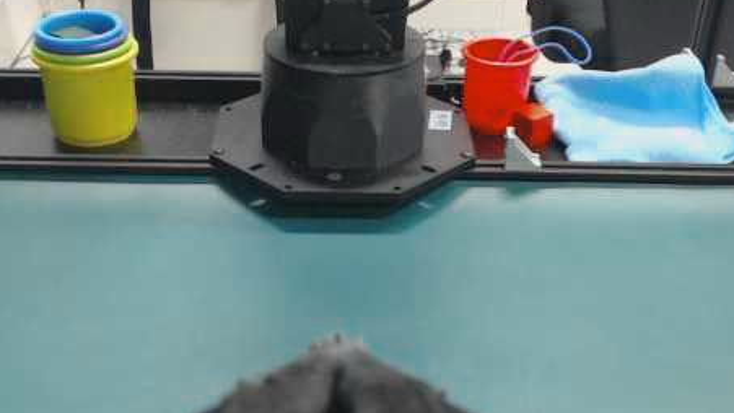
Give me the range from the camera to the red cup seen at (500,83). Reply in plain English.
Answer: Looks like 918 millimeters.
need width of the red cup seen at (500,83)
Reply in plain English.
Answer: About 58 millimeters.
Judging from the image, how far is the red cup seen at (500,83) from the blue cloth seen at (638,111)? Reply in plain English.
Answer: 158 millimeters or so.
